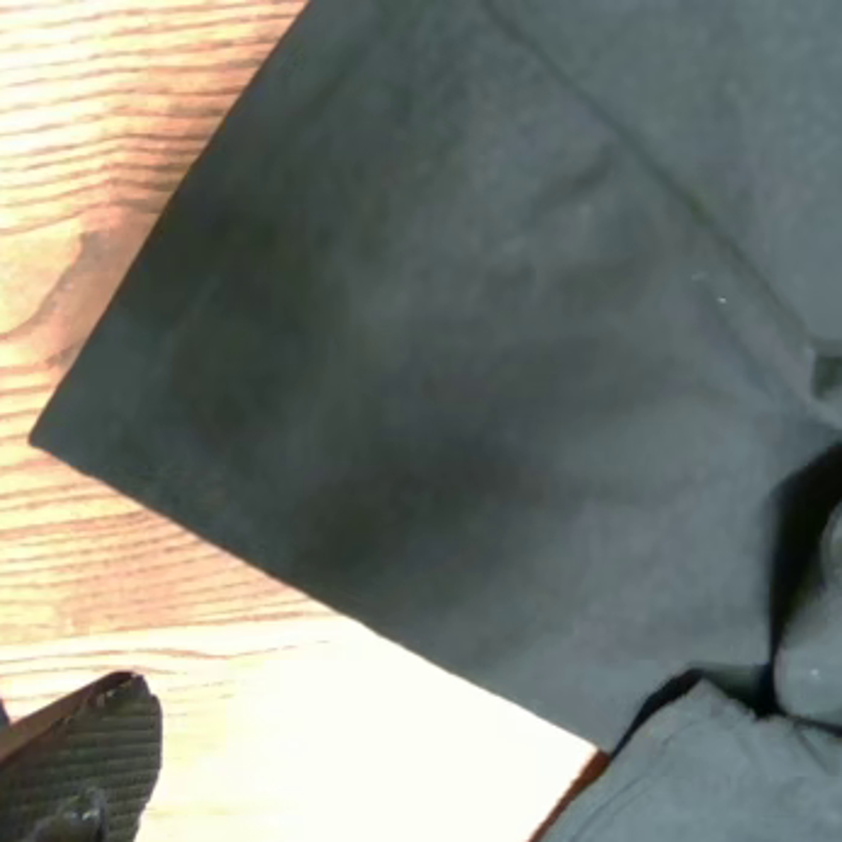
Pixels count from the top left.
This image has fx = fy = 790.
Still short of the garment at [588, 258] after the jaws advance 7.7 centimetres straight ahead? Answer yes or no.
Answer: Yes.
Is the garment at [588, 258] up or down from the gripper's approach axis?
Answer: Up.
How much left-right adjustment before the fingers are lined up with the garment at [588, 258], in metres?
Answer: Right: 0.014 metres.
